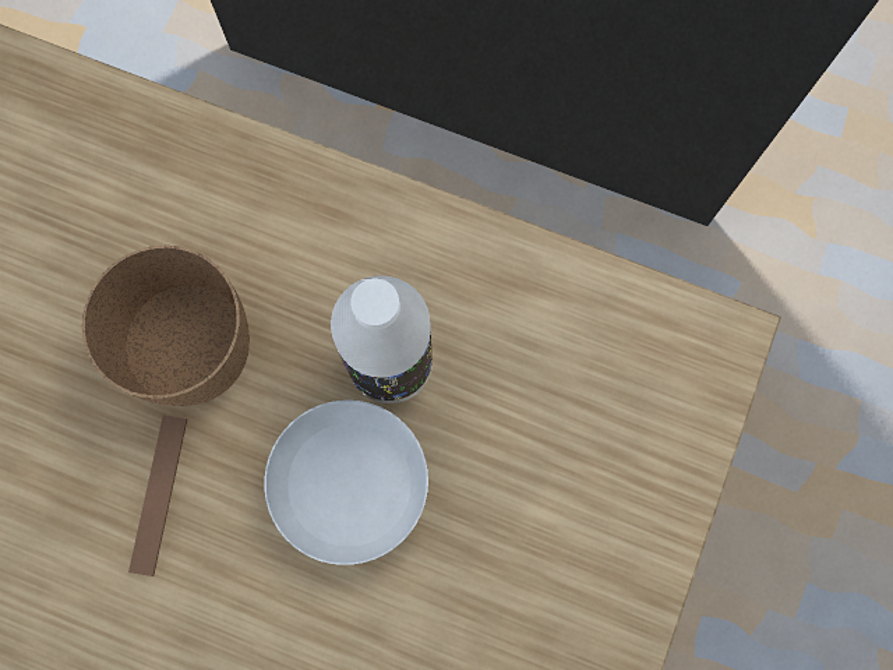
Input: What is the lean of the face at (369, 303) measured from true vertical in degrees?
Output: about 90°
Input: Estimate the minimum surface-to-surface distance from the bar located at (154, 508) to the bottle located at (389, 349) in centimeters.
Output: about 13.2 centimetres
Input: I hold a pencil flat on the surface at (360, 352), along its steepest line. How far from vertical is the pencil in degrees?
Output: about 28°
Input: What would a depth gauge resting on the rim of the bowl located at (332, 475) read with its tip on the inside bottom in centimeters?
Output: about 2.7 centimetres
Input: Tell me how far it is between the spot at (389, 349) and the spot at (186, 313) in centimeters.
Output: about 23.5 centimetres
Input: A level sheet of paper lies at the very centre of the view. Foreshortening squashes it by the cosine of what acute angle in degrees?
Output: about 13°
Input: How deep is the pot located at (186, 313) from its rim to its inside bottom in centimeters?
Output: about 7.9 centimetres
